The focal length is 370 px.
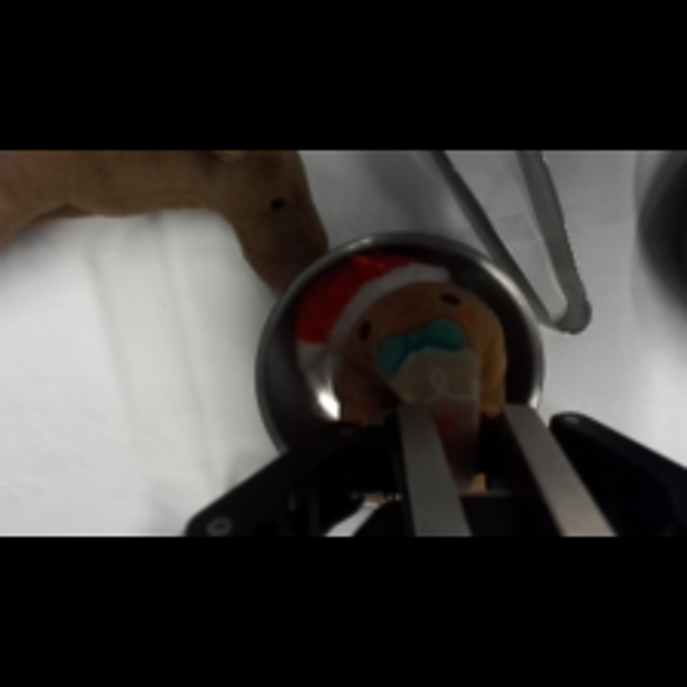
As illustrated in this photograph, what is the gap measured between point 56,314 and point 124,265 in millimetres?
49

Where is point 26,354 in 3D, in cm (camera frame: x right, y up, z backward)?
(-18.2, -0.3, -21.2)

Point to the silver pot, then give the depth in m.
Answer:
(299, 360), 0.177 m

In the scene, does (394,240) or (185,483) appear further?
(185,483)

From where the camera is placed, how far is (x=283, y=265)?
0.535 ft

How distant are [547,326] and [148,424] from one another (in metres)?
0.241

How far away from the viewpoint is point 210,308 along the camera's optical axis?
209mm

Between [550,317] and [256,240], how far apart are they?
167mm

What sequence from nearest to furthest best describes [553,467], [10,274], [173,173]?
[553,467] < [173,173] < [10,274]

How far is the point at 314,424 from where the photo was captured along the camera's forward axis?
0.184 metres

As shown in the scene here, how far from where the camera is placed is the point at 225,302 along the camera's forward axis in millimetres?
208

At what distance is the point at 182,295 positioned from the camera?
207 millimetres

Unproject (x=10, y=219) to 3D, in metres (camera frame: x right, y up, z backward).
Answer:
(-0.145, 0.056, -0.161)

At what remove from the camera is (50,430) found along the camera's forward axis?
0.223 meters

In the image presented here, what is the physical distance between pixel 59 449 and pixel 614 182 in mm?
354

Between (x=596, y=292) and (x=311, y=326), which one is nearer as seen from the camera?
(x=311, y=326)

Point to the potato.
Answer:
(437, 381)

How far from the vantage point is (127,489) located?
232mm

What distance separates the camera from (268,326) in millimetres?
161
